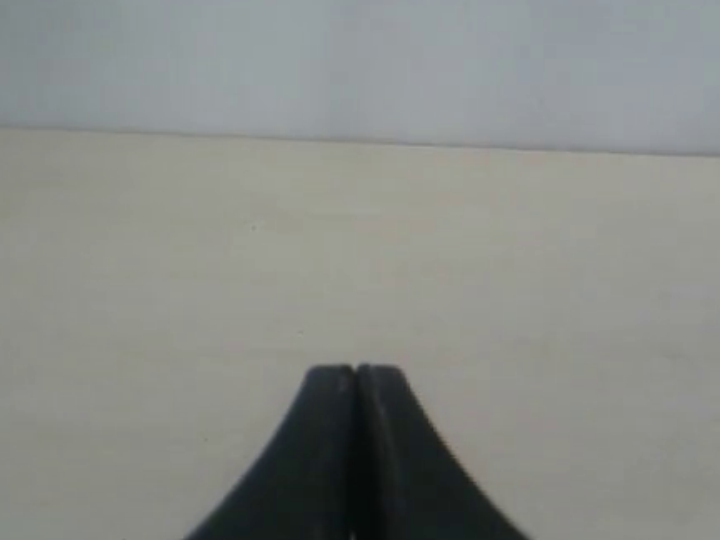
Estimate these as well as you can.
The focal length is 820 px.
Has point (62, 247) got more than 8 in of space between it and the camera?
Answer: Yes
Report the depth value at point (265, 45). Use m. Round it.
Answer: 0.63 m
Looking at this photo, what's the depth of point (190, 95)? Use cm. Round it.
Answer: 65 cm
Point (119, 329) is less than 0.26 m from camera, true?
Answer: No
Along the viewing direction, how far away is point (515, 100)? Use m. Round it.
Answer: 0.67 m
